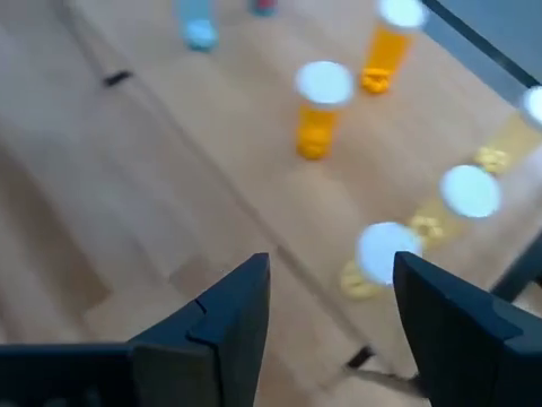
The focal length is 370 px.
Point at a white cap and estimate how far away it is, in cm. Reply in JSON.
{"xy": [470, 187], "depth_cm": 16.7}
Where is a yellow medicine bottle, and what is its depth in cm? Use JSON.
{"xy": [384, 54], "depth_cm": 22.6}
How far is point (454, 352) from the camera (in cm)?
7.3
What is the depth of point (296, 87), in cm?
25.4
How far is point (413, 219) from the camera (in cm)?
22.2
